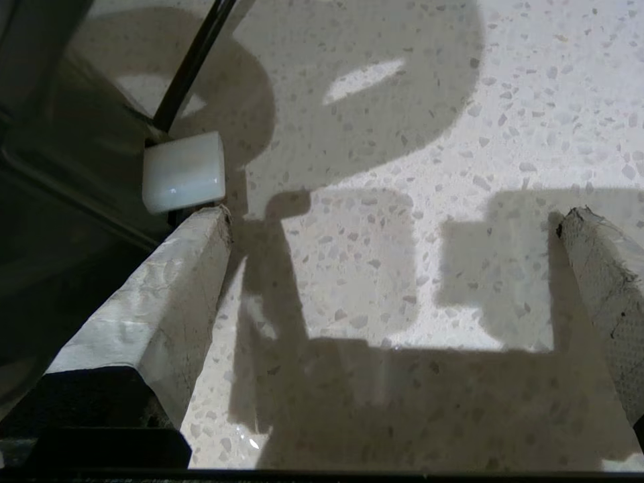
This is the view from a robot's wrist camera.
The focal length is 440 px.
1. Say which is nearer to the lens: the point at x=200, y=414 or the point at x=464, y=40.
The point at x=200, y=414.
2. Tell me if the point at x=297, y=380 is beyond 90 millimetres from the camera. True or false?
True.
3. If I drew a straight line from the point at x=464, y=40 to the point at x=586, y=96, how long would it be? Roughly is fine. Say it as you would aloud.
Fifty millimetres.
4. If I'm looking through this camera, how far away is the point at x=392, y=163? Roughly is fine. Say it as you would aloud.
One hundred fifty-one millimetres.
